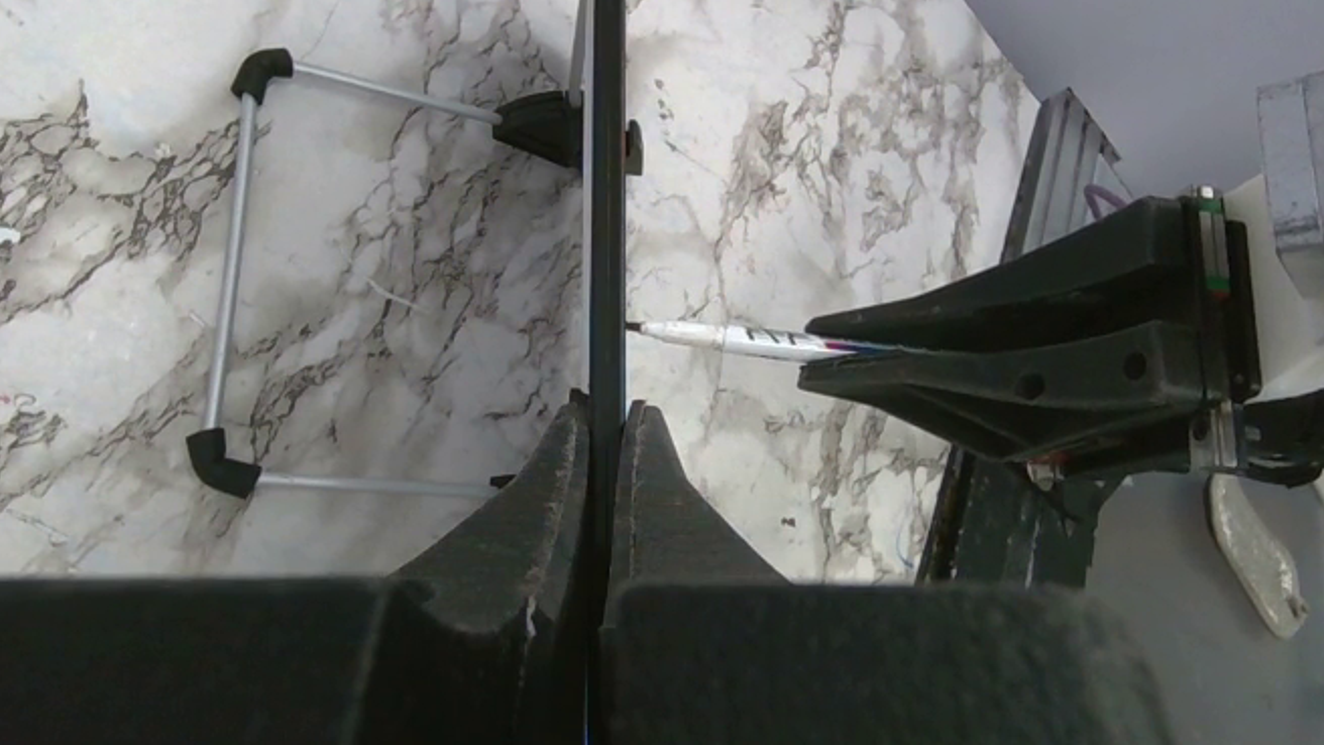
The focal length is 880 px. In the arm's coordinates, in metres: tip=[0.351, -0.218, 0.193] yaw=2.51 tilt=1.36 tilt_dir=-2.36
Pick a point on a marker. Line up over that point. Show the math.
Marker: pixel (792, 346)
Where the gripper would land: (306, 561)
Gap right in the image ≈ 0.125 m
Gap up in the image ≈ 0.070 m
Image right, in the arm's axes = (cos(yaw), sin(yaw)) = (cos(2.51), sin(2.51)) = (-0.807, 0.590)
Image up, in the arm's axes = (-sin(yaw), cos(yaw)) = (-0.590, -0.807)
Move = gap right × image right + gap up × image up = 0.125 × (-0.807, 0.590) + 0.070 × (-0.590, -0.807) = (-0.142, 0.017) m
Goal = tip + move = (0.351, -0.218) + (-0.142, 0.017) = (0.209, -0.201) m
Distance to move = √((-0.142)² + 0.017²) = 0.143 m
Lined up before the move (within 0.02 m)? 0.143 ≥ 0.02, so no
